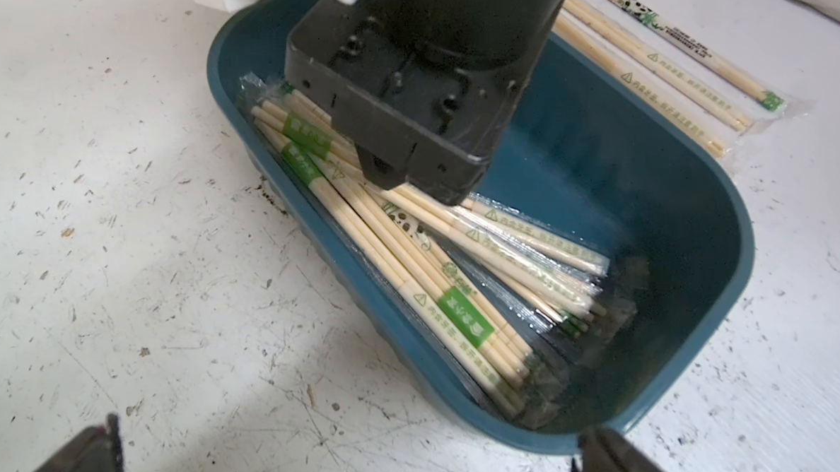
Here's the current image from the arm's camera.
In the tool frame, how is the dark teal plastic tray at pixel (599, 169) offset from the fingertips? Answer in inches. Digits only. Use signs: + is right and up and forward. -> 5.3, -0.9, 6.7
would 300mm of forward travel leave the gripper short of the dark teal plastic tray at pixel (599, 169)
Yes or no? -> No.
